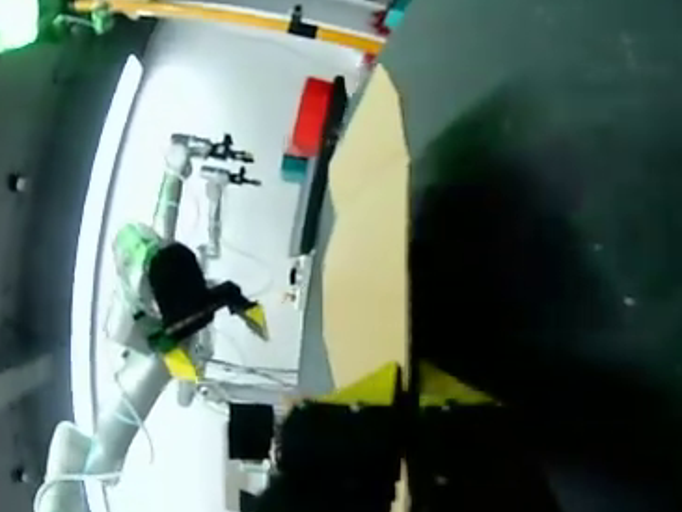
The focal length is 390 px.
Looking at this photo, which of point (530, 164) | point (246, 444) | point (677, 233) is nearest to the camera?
point (677, 233)

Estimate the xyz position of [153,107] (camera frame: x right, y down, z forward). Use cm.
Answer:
(-169.9, -123.9, 298.2)

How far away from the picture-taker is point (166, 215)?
1333mm

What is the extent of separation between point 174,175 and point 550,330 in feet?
4.77

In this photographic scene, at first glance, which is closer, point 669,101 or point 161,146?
point 669,101

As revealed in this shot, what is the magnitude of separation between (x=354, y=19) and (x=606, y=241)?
3623 mm

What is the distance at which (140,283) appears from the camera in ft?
1.50

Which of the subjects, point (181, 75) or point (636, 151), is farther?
point (181, 75)

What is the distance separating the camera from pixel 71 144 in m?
2.49

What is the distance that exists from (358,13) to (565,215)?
3644mm

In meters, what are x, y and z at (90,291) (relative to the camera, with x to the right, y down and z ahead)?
(-2.111, 0.349, 2.778)

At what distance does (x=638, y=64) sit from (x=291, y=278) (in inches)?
122.12

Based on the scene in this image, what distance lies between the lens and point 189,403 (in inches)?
65.40

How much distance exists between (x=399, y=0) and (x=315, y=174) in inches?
72.02

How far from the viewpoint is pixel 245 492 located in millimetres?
3038

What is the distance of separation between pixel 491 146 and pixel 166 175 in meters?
1.41

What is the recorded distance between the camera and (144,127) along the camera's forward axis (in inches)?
117.18

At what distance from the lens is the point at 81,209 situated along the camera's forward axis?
2619 millimetres

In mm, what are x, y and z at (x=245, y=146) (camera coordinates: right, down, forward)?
(-819, -891, 3102)

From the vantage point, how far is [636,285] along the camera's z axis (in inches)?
3.06

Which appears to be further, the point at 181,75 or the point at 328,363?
the point at 181,75

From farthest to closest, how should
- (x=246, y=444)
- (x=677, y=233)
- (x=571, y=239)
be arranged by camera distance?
(x=246, y=444) > (x=571, y=239) > (x=677, y=233)

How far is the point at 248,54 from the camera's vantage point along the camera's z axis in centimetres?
308.5
